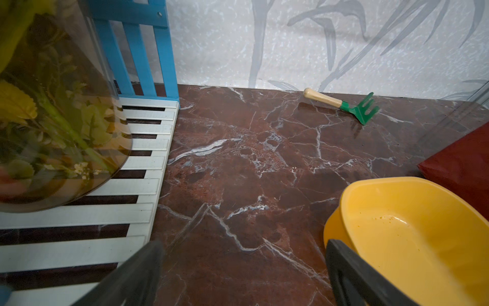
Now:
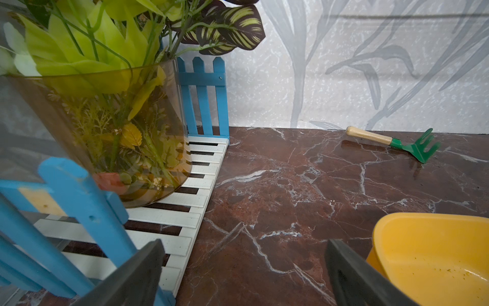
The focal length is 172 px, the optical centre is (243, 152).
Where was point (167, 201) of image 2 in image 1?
[102, 192]
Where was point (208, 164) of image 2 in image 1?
[156, 136]
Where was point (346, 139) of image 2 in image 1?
[303, 101]
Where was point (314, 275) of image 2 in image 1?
[282, 245]
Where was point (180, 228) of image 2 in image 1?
[127, 225]
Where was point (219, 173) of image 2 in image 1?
[171, 146]
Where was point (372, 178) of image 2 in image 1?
[326, 141]
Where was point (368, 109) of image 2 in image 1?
[323, 70]
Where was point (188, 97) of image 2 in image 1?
[111, 39]
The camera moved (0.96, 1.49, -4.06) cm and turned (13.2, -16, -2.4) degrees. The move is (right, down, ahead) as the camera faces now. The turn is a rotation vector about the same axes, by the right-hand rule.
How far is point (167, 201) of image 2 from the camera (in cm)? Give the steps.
Same point in image 1: (102, 192)
Lens distortion: small
Corrected for the turn = (102, 192) rotated by (-13.2, 16, 2.4) degrees = (160, 222)
Disparity in y = 222 - 201 = 21 px
Pixels from centre = 222 - 152 = 70 px
Depth = (focal length × move down - pixels from centre × move ahead) / disparity = (172 × 1.49 - 70 × (-4.06)) / 21 = (256.28 - (-284.2)) / 21 = 540.48 / 21 = 25.7 cm
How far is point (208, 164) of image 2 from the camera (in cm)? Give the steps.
Same point in image 1: (156, 136)
Lens distortion: small
Corrected for the turn = (156, 136) rotated by (-13.2, 16, 2.4) degrees = (210, 173)
Disparity in y = 173 - 164 = 9 px, too small to triangulate
Estimated depth ≈ 31.7 cm
